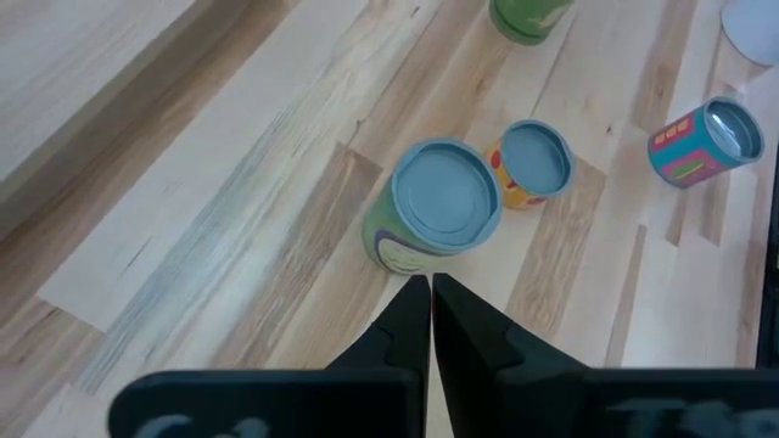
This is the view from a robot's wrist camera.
> If this shot were displayed mirrored, like a selfie preview, is the tall can at (710,141) on the right or left of the green can at (526,18)?
left
> Suppose the orange can at (528,157) gets bumped rightward in the photo. Does that move it toward the centre?
no
> In a mirrored copy of this image, which would be further right, the tall can at (710,141) or the green can at (526,18)?
the green can
> To look directly at the orange can at (528,157), should a person sharing the camera's viewpoint turn left or right?
right
